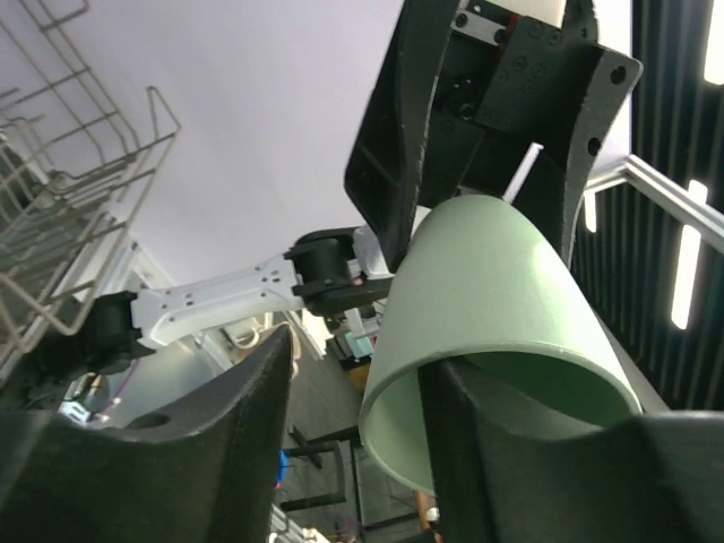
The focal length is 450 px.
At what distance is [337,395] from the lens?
4.800 meters

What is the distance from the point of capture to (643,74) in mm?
2656

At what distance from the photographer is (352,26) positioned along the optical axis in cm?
62.7

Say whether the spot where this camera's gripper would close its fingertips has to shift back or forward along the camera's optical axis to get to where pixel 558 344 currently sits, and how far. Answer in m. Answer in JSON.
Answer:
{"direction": "back", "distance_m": 0.043}

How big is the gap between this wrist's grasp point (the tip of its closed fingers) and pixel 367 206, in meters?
0.081

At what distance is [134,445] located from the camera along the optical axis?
4.4 centimetres

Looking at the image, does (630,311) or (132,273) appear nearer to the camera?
(132,273)

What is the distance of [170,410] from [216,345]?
940 millimetres

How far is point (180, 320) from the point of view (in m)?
0.513

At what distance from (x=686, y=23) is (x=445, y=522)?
300.8 centimetres

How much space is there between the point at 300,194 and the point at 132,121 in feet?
0.922

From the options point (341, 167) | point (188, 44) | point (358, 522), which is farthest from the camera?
point (358, 522)

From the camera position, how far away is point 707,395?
3322mm

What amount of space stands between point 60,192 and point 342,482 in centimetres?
108.6

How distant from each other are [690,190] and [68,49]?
3103mm

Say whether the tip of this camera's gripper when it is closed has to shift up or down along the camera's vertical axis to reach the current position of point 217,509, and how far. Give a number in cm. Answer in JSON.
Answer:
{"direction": "down", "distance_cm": 1.9}

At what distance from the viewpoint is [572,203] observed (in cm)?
19.6

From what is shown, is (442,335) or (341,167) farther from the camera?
(341,167)

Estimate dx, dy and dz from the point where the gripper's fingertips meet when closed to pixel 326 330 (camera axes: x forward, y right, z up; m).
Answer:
(1.422, -0.127, -0.183)

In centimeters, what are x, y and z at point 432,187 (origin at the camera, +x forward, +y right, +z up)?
(24.1, 3.8, 4.7)

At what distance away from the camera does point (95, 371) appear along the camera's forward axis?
0.521 meters

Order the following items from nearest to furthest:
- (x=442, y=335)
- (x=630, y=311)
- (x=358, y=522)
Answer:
(x=442, y=335) → (x=358, y=522) → (x=630, y=311)

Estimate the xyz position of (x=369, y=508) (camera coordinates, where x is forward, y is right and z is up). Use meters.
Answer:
(3.700, 0.051, -1.966)

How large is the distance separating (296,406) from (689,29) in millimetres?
3456

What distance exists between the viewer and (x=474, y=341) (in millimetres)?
110

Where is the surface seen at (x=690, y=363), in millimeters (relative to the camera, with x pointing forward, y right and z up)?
(3378, 2520, -690)

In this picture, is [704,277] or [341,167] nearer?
[341,167]
